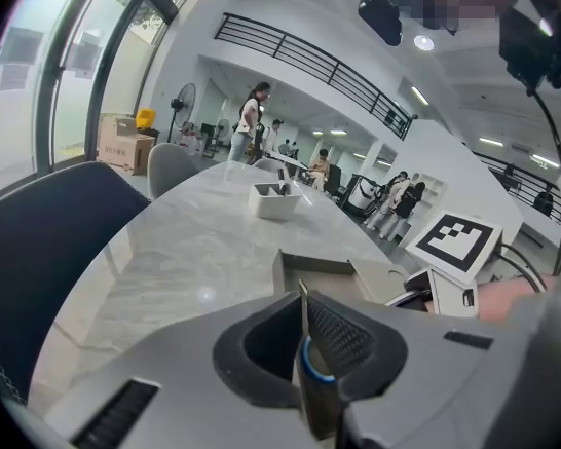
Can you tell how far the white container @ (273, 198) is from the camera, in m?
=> 0.38 m.
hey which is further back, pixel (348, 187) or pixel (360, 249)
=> Pixel (348, 187).
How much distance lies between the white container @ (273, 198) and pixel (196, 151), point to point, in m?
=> 3.92 m.
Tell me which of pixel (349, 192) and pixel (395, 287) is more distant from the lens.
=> Pixel (349, 192).
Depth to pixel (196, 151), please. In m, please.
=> 3.31 m.
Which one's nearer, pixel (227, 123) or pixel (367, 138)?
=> Pixel (367, 138).
